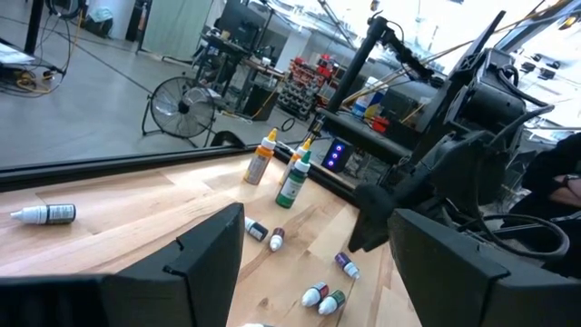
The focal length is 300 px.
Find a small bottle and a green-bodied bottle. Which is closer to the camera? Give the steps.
Small bottle: pixel (55, 213), depth ≈ 30.0 cm
Green-bodied bottle: pixel (293, 183), depth ≈ 57.1 cm
Depths: 30.0 < 57.1
Closer to the camera: small bottle
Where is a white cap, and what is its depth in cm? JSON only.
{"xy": [275, 240], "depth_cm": 43.2}
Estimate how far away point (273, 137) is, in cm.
61.1
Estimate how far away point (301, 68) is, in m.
4.26
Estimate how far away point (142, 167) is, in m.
0.48
